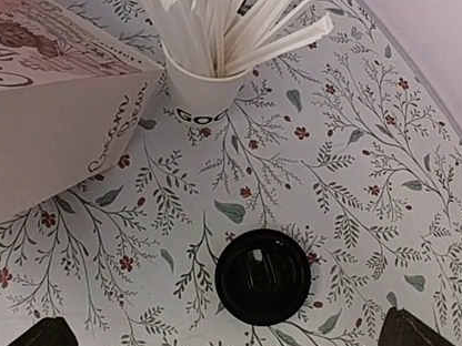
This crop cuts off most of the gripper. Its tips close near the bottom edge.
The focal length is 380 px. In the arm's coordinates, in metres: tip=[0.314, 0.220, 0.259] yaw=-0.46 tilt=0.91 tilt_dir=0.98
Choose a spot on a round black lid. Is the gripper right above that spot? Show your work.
Round black lid: at (263, 276)
Going straight down, the gripper lands at: (178, 327)
Gap right in the image ≈ 0.079 m
Gap up in the image ≈ 0.047 m
Image right, in the arm's axes = (cos(yaw), sin(yaw)) = (cos(-0.46), sin(-0.46)) = (0.896, -0.444)
Image up, in the arm's axes = (-sin(yaw), cos(yaw)) = (0.444, 0.896)
Move = gap right × image right + gap up × image up = 0.079 × (0.896, -0.444) + 0.047 × (0.444, 0.896) = (0.092, 0.007) m
Target = tip + move = (0.314, 0.220) + (0.092, 0.007) = (0.406, 0.227) m
Distance to move = √(0.092² + 0.007²) = 0.092 m
Lined up (within 0.02 m)? 0.092 ≥ 0.02, so no
